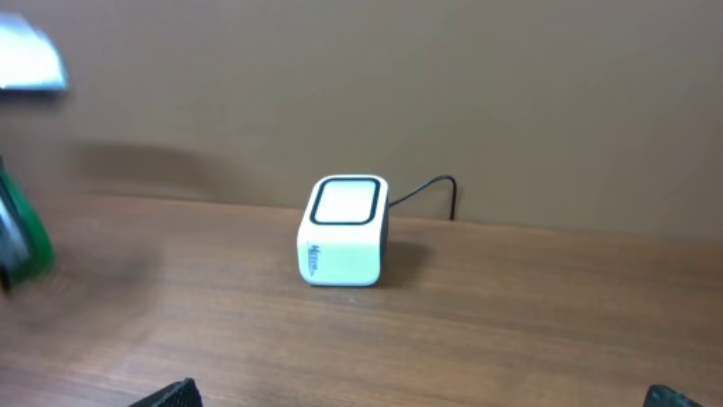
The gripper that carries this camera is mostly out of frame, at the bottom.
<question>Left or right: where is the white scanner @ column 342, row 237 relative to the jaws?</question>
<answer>The white scanner @ column 342, row 237? left.</answer>
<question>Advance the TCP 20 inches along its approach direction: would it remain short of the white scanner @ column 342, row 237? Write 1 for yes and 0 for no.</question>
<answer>0</answer>
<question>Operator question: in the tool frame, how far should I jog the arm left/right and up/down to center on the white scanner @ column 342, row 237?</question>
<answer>Shift 3.3 inches left and 4.9 inches down.</answer>
